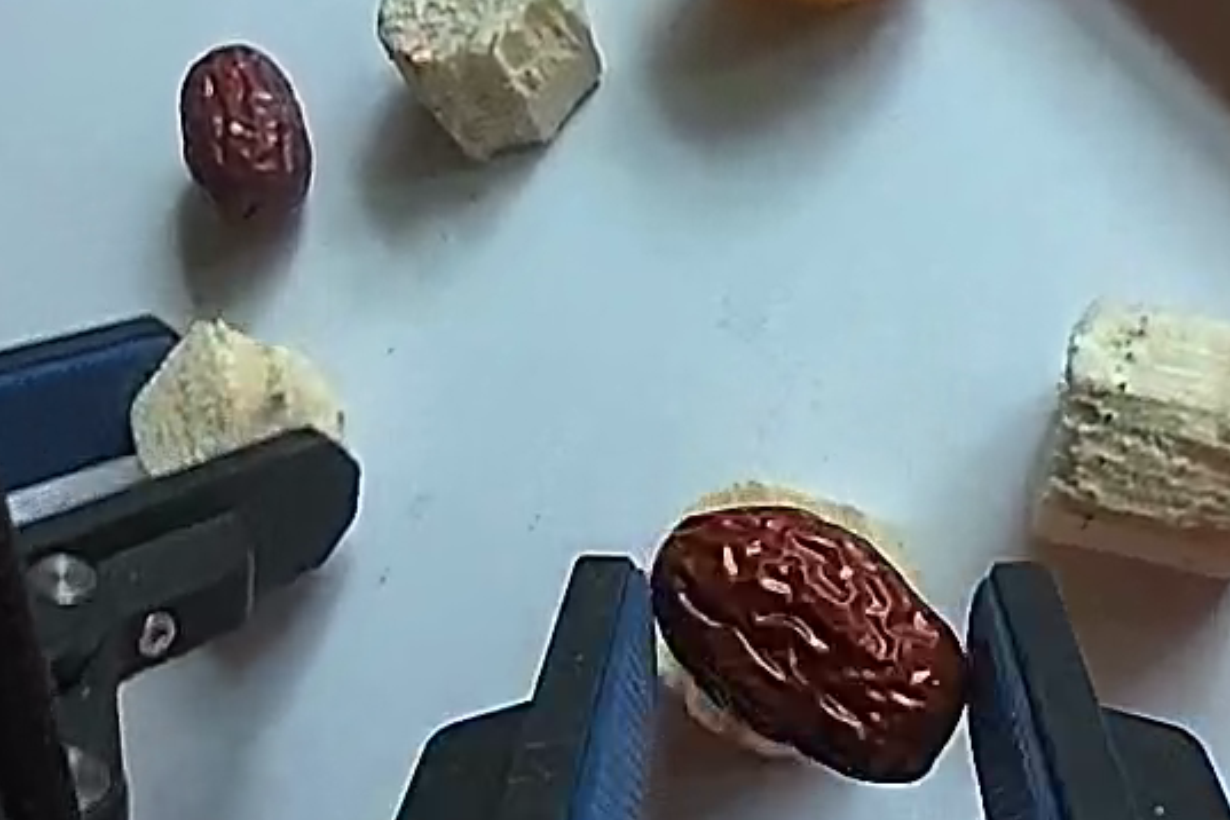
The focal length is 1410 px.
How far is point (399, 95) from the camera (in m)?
0.198
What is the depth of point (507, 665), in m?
0.164
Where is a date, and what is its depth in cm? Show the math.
Location: (793, 624)
Edges: (760, 733), (859, 534)
Size in pixels = √((859 - 760)² + (733 - 534)²) = 222 px
Actual size ≈ 1.9 cm
Depth = focal length · actual size / size in pixels = 1410 · 1.9 / 222 = 12.1 cm
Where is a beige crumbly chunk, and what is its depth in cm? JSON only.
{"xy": [489, 35], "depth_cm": 17.3}
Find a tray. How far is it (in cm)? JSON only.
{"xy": [1187, 56], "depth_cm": 17.3}
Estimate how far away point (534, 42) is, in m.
0.177
